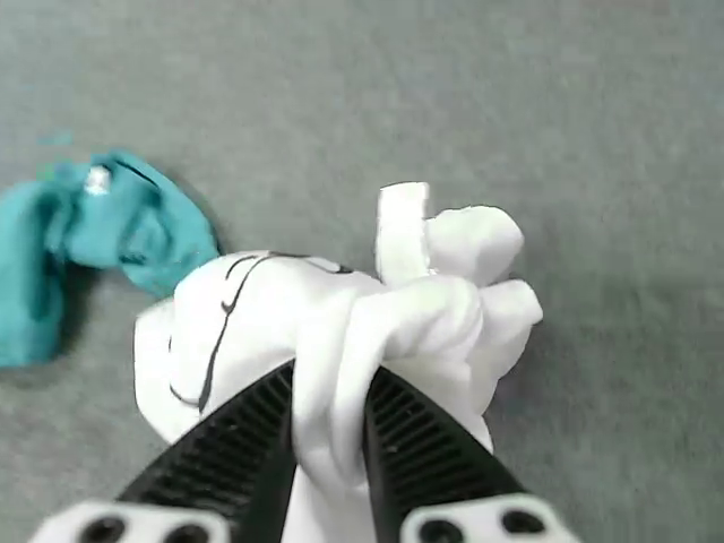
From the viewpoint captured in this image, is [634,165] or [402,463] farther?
[634,165]

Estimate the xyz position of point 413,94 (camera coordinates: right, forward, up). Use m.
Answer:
(0.046, 0.378, 0.125)

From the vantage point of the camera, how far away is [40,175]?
40.4 centimetres

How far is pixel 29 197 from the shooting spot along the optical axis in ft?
1.11

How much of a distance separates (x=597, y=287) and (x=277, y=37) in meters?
0.30

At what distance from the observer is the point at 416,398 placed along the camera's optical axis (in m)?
0.11

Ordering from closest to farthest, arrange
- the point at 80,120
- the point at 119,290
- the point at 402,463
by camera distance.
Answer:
the point at 402,463 → the point at 119,290 → the point at 80,120

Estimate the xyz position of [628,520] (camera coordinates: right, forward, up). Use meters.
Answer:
(0.151, 0.281, -0.139)

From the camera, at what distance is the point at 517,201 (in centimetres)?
34.1

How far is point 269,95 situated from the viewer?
0.40m

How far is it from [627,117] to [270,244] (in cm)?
25.7

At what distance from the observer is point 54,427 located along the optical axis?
1.125ft

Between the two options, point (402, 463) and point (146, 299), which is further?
point (146, 299)

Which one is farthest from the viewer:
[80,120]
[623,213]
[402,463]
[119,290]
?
[80,120]

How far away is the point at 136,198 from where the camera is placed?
0.35 metres

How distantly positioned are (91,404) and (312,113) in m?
0.25

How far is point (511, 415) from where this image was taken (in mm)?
304

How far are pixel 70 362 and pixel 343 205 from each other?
8.50 inches

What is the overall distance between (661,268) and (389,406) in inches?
10.94

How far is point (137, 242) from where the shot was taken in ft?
1.13

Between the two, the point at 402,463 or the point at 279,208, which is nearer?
the point at 402,463

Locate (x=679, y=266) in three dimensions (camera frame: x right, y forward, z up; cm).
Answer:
(20.0, 31.5, 0.0)

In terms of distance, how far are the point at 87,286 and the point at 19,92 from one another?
0.19m
